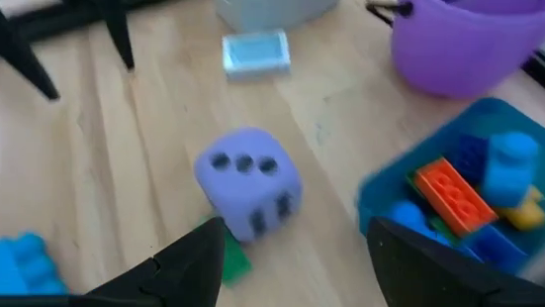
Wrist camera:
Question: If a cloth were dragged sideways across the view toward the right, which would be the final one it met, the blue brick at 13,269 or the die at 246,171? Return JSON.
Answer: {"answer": "the die"}

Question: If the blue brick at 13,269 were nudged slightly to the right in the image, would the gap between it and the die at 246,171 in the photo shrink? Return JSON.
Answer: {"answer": "yes"}

